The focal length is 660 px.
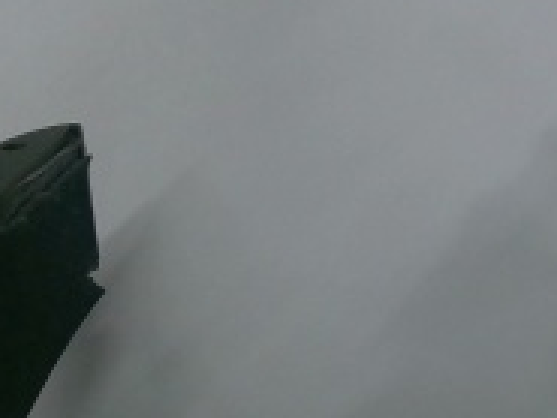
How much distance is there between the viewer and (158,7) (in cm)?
13.4

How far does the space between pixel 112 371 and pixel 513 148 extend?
3.10 inches

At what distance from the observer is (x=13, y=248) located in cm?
7.6

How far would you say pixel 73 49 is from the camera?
0.429 ft

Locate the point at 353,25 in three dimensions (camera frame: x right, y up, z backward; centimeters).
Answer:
(1.5, 3.7, -13.0)

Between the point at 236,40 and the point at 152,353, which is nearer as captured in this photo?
the point at 152,353

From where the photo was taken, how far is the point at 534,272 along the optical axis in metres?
0.108

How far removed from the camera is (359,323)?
0.350 ft

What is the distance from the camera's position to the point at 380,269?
110 mm

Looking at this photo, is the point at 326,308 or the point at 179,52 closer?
the point at 326,308

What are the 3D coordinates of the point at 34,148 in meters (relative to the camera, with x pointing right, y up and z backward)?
(-0.032, 0.008, -0.088)

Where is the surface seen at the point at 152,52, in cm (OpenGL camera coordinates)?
(-2.5, 3.1, -12.9)

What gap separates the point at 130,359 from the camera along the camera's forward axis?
0.106 m

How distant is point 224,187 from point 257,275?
1.7 centimetres

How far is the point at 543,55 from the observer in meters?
0.124

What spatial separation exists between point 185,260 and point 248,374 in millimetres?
22

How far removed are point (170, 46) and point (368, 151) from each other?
0.045 metres

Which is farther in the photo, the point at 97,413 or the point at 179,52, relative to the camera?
the point at 179,52

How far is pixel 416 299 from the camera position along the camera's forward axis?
0.108m

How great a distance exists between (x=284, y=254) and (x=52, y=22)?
69 mm
